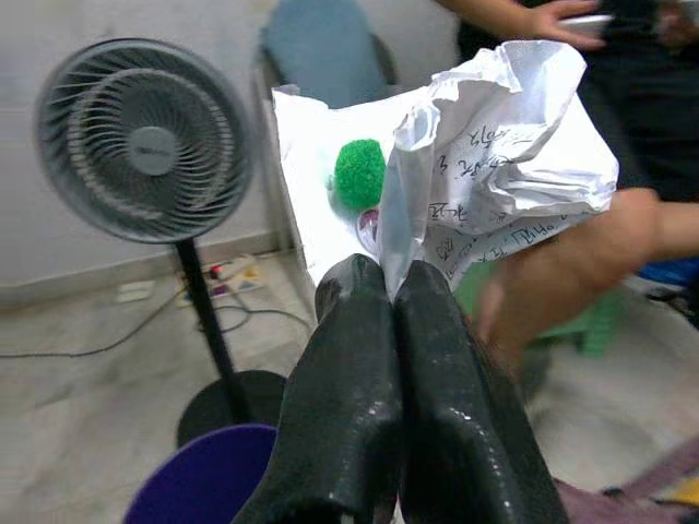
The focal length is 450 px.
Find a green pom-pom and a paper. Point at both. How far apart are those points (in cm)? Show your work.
Green pom-pom: at (360, 166), depth ≈ 11.7 cm
Paper: at (500, 163), depth ≈ 10.0 cm
Difference in the image plane ≈ 3.1 cm
Depth difference = 11.7 - 10.0 = 1.7 cm
Straight-line distance = √(difference in the image plane² + depth difference²) = √(3.1² + 1.7²) = 3.5 cm
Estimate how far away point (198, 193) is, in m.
0.613
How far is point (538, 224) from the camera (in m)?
0.110
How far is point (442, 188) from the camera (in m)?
0.110
